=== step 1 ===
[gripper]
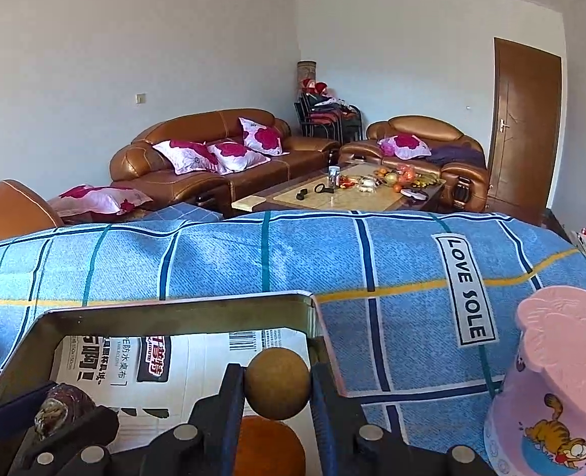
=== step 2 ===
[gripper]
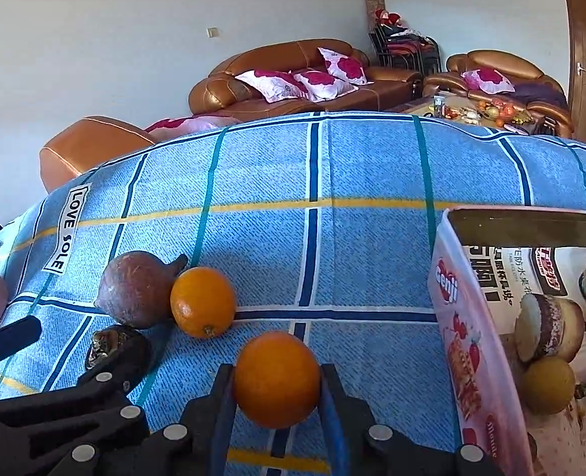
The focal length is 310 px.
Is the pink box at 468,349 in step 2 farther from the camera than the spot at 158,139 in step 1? No.
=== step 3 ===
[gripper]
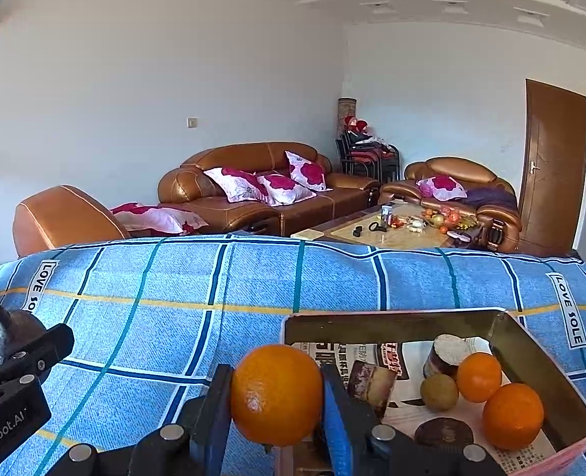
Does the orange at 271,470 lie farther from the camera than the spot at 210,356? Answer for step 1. No.
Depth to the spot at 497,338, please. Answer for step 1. About 7.2 inches.
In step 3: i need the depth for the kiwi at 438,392 About 6.8 inches.
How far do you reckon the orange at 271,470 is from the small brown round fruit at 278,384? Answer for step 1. About 1.5 inches.
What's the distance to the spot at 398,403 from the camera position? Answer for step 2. About 4.5 inches.
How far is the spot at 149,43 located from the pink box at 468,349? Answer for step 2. About 98.3 inches.
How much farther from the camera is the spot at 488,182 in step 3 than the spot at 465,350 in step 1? 111.3 inches.
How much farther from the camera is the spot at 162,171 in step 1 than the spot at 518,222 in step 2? 75.8 inches.
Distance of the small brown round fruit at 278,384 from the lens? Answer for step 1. About 3.9 inches.
